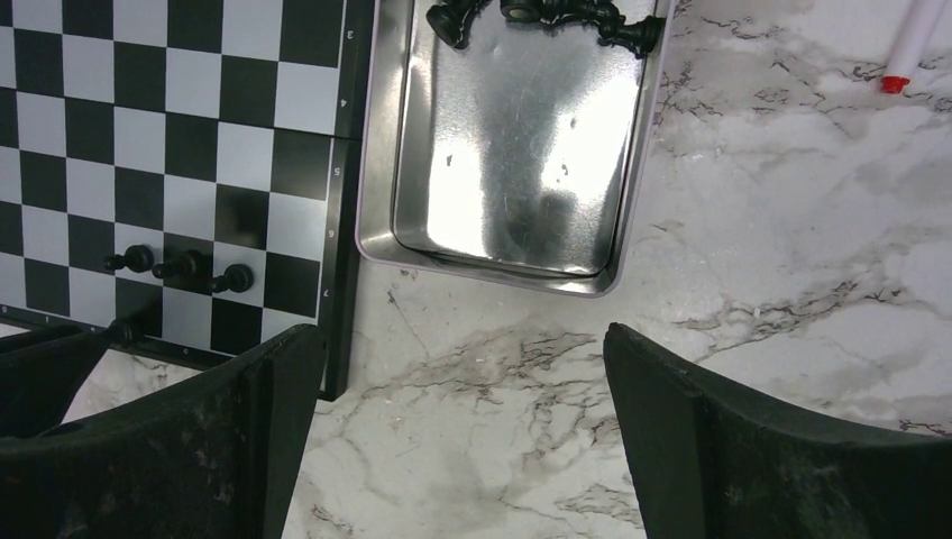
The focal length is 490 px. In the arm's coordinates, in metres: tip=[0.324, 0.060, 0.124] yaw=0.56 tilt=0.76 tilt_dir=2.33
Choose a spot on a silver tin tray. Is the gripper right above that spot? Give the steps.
Silver tin tray: pixel (506, 129)
Spot straight below the gripper: (505, 286)
Gap right in the picture ≈ 0.000 m
Gap up in the picture ≈ 0.077 m
Picture right, in the arm's axes = (cos(yaw), sin(yaw)) = (cos(0.56), sin(0.56)) = (0.847, 0.531)
Picture up, in the arm's axes = (-sin(yaw), cos(yaw)) = (-0.531, 0.847)
Move = gap right * picture right + gap up * picture up = 0.000 * (0.847, 0.531) + 0.077 * (-0.531, 0.847) = (-0.041, 0.065) m
New position = tip + move = (0.324, 0.060) + (-0.041, 0.065) = (0.283, 0.125) m
Length of the move = sqrt((-0.041)^2 + 0.065^2) = 0.077 m
Lined up (within 0.02 m)? 0.077 >= 0.02, so no
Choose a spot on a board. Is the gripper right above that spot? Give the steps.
Board: pixel (183, 101)
Spot straight below the gripper: (505, 286)
Gap right in the picture ≈ -0.167 m
Gap up in the picture ≈ 0.094 m
Picture right, in the arm's axes = (cos(yaw), sin(yaw)) = (cos(0.56), sin(0.56)) = (0.847, 0.531)
Picture up, in the arm's axes = (-sin(yaw), cos(yaw)) = (-0.531, 0.847)
Move = gap right * picture right + gap up * picture up = -0.167 * (0.847, 0.531) + 0.094 * (-0.531, 0.847) = (-0.191, -0.009) m
New position = tip + move = (0.324, 0.060) + (-0.191, -0.009) = (0.133, 0.051) m
Length of the move = sqrt((-0.191)^2 + (-0.009)^2) = 0.191 m
Lined up (within 0.02 m)? 0.191 >= 0.02, so no
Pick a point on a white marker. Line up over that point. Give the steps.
White marker: pixel (911, 55)
Spot straight below the gripper: (505, 286)
Gap right in the picture ≈ 0.169 m
Gap up in the picture ≈ 0.100 m
Picture right, in the arm's axes = (cos(yaw), sin(yaw)) = (cos(0.56), sin(0.56)) = (0.847, 0.531)
Picture up, in the arm's axes = (-sin(yaw), cos(yaw)) = (-0.531, 0.847)
Move = gap right * picture right + gap up * picture up = 0.169 * (0.847, 0.531) + 0.100 * (-0.531, 0.847) = (0.090, 0.174) m
New position = tip + move = (0.324, 0.060) + (0.090, 0.174) = (0.414, 0.234) m
Length of the move = sqrt(0.090^2 + 0.174^2) = 0.196 m
Lined up to begin with (within 0.02 m)? 0.196 >= 0.02, so no
